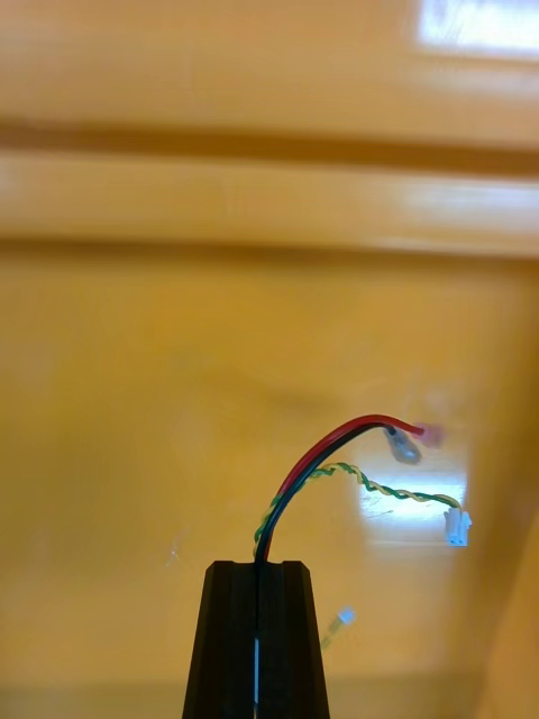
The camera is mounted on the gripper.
How far is the spot at (x=312, y=548) from where the picture was taken in centimetres? Format: JSON
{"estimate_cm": 20.7}
How far would I have to move to get from the spot at (x=137, y=689) to the spot at (x=115, y=431) in a straight line in centimetres? Format: JSON
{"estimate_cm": 16.0}
nearer the camera? the spot at (x=182, y=162) or the spot at (x=519, y=312)
Format: JSON
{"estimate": "spot at (x=182, y=162)"}
What's the z-distance of the spot at (x=115, y=431) from the camera in centimetres? Format: JSON
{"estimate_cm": 17.7}
Less than 10 cm from the camera: is that where the spot at (x=158, y=416) is? Format: JSON
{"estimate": false}
How far is the spot at (x=137, y=689) from where the picture was taken in centimetres? Format: JSON
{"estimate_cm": 23.6}
